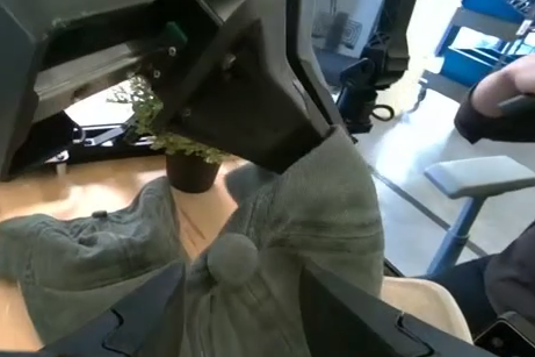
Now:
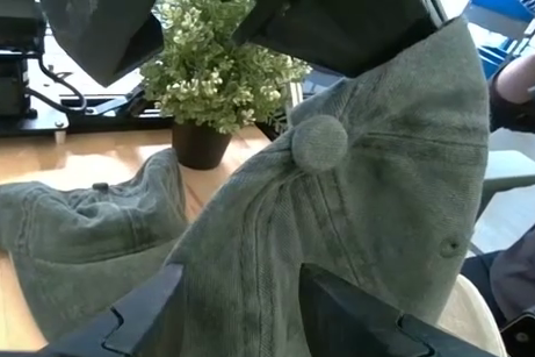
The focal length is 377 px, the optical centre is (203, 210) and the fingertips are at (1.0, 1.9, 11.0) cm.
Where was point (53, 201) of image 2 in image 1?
[56, 233]
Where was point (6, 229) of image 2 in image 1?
[14, 261]
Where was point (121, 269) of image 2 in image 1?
[119, 293]
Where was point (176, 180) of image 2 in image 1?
[170, 206]
